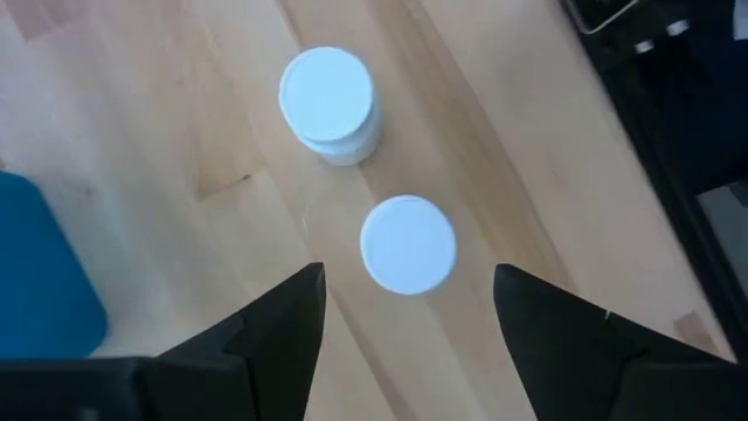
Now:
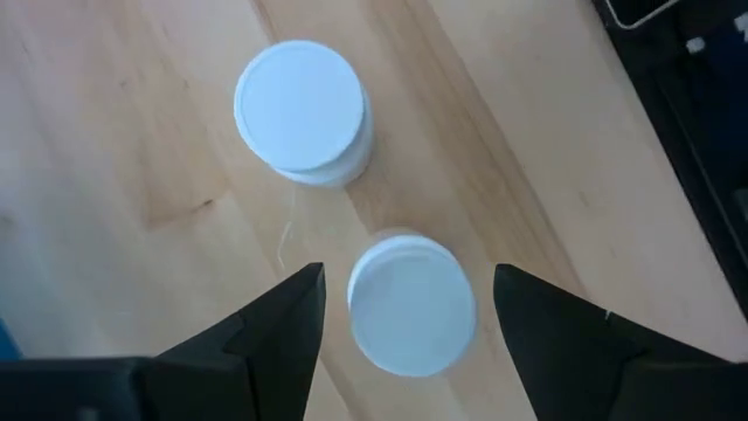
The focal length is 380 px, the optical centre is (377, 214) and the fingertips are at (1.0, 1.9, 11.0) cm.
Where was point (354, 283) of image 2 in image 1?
[365, 233]
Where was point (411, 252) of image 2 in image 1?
[410, 203]
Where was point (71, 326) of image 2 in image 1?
[143, 281]
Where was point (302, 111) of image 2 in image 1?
[328, 98]
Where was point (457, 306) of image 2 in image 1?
[442, 250]
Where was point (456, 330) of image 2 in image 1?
[441, 262]
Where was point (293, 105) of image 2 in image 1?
[322, 94]
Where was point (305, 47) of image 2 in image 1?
[330, 52]
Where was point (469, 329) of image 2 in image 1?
[449, 266]
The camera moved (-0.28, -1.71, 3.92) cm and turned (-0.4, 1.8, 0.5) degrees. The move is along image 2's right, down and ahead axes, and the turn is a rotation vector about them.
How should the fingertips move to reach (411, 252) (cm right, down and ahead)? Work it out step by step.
Same point in image 1: (410, 203)
Lens distortion: small
With the camera's turn undone = (410, 203) rotated by (0.4, -1.8, -0.5) degrees = (398, 200)
Parallax in y = 200 - 252 = -52 px
Pixels from centre = 200 - 214 = -14 px
Depth = (focal length * move down - pixels from centre * move ahead) / parallax = (380 * (-1.71) - (-14) * 3.92) / (-52) = (-649.8 - (-54.88)) / (-52) = -594.92 / (-52) = 11.4 cm
Right of the camera = (x - centre x) * depth / focal length = (411 - 377) * 11.4 / 380 = 1.0 cm
Down from the camera = (y - centre y) * depth / focal length = (252 - 214) * 11.4 / 380 = 1.1 cm
Offset = (right, down, depth) - fingertips = (1.0, 1.1, 11.4) - (1.0, 1.9, 11.0) = (0.0, -0.8, 0.4) cm
Would the fingertips close on that exact spot? maybe
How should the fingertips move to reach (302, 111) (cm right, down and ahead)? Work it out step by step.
Same point in image 1: (328, 98)
Lens distortion: small
With the camera's turn undone = (328, 98) rotated by (0.4, -1.8, -0.5) degrees = (315, 95)
Parallax in y = 95 - 111 = -16 px
Pixels from centre = 95 - 214 = -119 px
Depth = (focal length * move down - pixels from centre * move ahead) / parallax = (380 * (-1.71) - (-119) * 3.92) / (-16) = (-649.8 - (-466.48)) / (-16) = -183.32 / (-16) = 11.5 cm
Right of the camera = (x - centre x) * depth / focal length = (302 - 377) * 11.5 / 380 = -2.3 cm
Down from the camera = (y - centre y) * depth / focal length = (111 - 214) * 11.5 / 380 = -3.1 cm
Offset = (right, down, depth) - fingertips = (-2.3, -3.1, 11.5) - (1.0, 1.9, 11.0) = (-3.3, -5.0, 0.5) cm
Would the fingertips close on that exact spot? no
